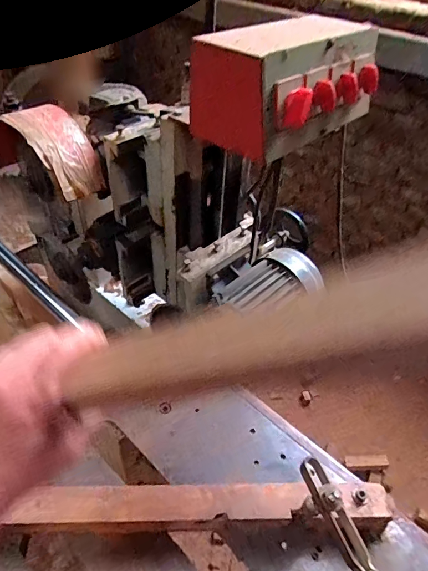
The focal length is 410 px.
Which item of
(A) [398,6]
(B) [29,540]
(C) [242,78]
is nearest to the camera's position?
(B) [29,540]

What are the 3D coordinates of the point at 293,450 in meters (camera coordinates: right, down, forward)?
(0.109, 0.227, 0.558)

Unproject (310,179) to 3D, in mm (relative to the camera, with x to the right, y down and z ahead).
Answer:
(502, -551, 2124)

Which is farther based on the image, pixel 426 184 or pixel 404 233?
pixel 404 233

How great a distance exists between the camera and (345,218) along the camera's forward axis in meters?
2.178

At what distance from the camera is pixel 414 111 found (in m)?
1.610

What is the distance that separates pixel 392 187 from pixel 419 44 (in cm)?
62.0

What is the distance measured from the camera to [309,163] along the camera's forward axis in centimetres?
207.1

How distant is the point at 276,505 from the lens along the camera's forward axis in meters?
0.474

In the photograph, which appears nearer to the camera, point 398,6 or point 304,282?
point 304,282

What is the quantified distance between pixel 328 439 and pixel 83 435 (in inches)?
50.31

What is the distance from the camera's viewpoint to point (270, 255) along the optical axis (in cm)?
89.7

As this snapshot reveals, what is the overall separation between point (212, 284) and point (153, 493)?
0.442 meters

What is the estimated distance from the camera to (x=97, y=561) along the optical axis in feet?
1.451

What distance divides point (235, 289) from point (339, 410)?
2.745 feet

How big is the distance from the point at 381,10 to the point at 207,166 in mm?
1276

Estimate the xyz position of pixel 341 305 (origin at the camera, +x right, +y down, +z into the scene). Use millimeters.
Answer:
(720, 111, 2300)

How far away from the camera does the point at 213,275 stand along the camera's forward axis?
810 millimetres

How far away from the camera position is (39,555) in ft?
1.457

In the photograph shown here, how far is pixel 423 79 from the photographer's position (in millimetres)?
1517

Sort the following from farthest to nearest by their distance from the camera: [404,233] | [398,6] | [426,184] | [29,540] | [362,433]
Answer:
[404,233], [426,184], [398,6], [362,433], [29,540]

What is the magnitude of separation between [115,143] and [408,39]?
1356 mm

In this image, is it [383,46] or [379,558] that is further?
[383,46]
